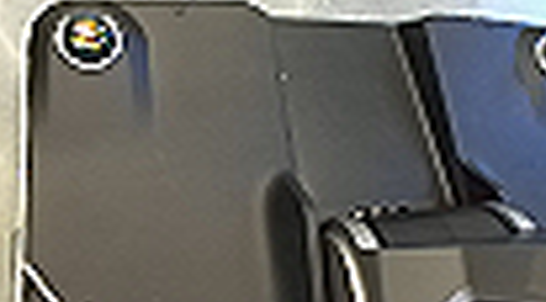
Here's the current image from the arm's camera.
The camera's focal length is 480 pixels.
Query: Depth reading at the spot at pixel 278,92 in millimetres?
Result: 478
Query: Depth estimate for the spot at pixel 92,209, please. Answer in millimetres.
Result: 409
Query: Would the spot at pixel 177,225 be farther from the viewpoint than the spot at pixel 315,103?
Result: No.
